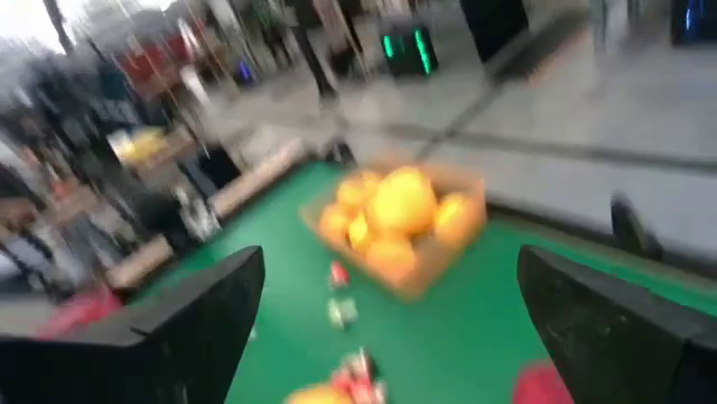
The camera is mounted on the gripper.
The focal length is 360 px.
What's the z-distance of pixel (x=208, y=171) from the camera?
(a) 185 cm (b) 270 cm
b
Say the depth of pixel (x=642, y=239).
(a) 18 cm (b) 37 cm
b
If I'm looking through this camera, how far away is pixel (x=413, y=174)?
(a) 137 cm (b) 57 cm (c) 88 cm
b
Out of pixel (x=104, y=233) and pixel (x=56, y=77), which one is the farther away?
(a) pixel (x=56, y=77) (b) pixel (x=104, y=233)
b
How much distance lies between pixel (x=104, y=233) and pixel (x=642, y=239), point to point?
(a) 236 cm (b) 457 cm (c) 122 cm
a
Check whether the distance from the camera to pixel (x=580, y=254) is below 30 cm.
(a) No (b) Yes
a
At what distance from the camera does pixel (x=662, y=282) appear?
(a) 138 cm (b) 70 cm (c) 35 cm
c
